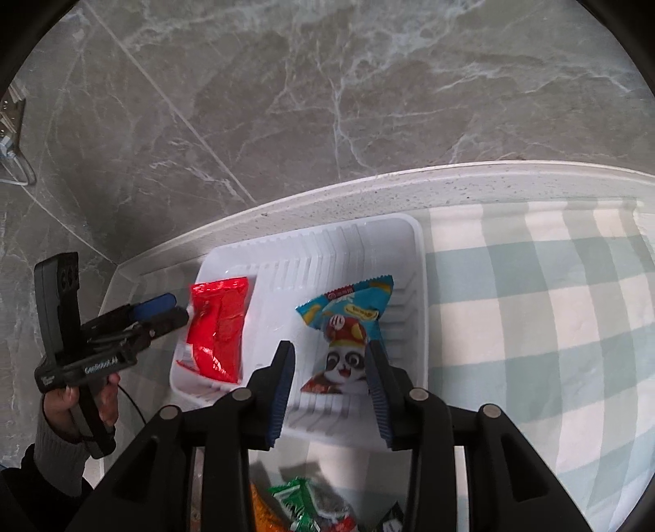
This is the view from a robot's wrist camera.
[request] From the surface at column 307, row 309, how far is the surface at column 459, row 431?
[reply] Looks like 15.6 centimetres.
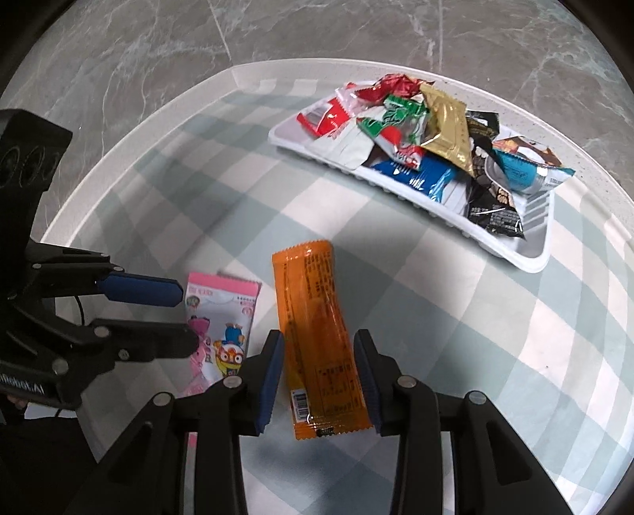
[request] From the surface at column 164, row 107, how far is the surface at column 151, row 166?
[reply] Looks like 17.2 centimetres.
